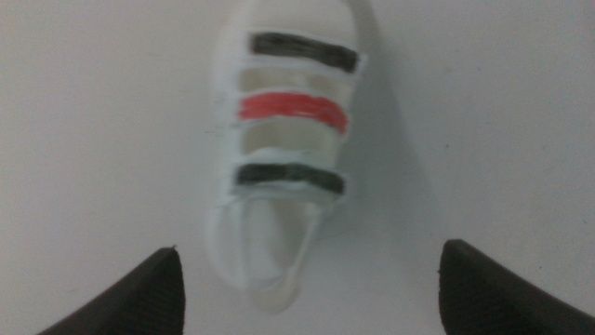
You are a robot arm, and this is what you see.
what is distance of the shoe near (284, 167) to the camera
A rough figure will do. Say it as you would aloud.
=> one hundred fifty millimetres
Find the depth of the point at (206, 234). A rough figure will do. Say it as you would aloud.
=> one hundred ninety-seven millimetres
What is the direct line distance between the shoe near (284, 167) and the point at (456, 234)? A rough figure will do. Say it as you would aloud.
=> one hundred twenty-seven millimetres
How much deeper does the point at (410, 258) sit in the image than the point at (81, 108)? A rough figure will do. Say it as you would aloud.
=> fifty-one millimetres
In three-dimensional space, how far apart are the point at (81, 108) and the point at (410, 258)? A rough figure will do. Say it as you would aloud.
=> one hundred seventy-four millimetres
Tell me how far it is between the point at (322, 176) and the point at (85, 226). A rough figure will do. Say it as you would aloud.
=> one hundred ten millimetres
